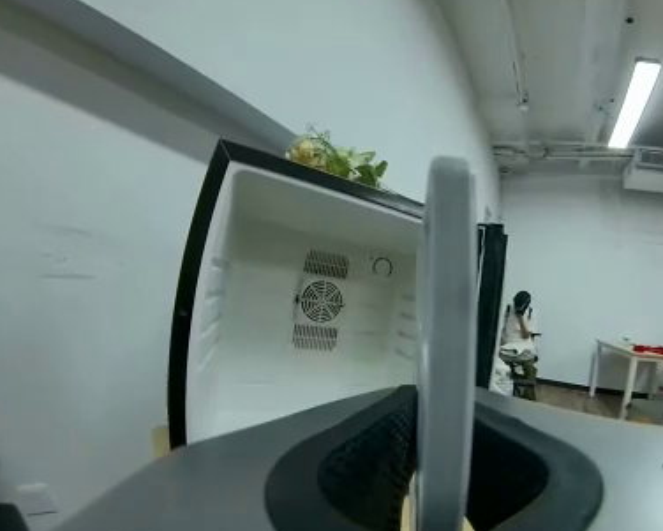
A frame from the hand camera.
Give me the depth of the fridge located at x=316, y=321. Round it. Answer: 0.54 meters
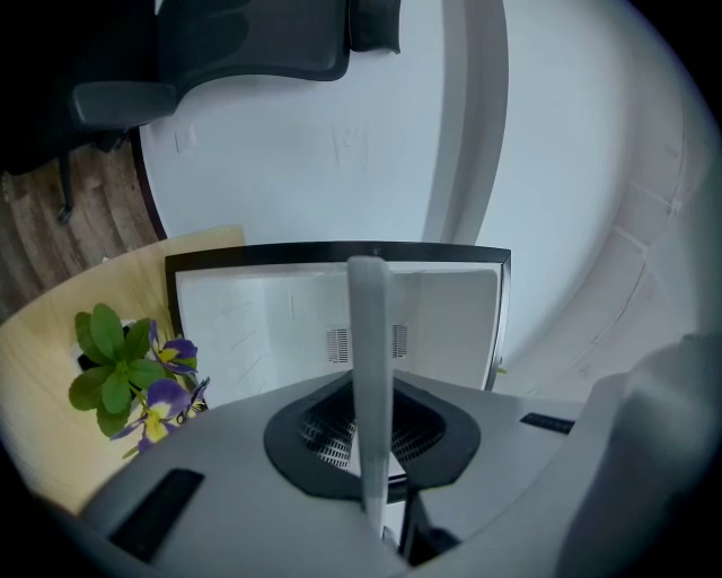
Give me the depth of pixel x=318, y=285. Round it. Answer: 0.37 meters
